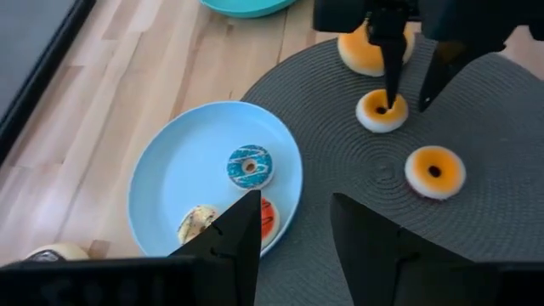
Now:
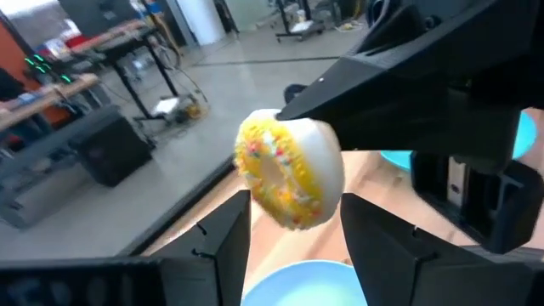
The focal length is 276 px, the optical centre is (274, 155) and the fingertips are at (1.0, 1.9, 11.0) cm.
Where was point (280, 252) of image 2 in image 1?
[153, 110]
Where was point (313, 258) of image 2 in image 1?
[181, 111]
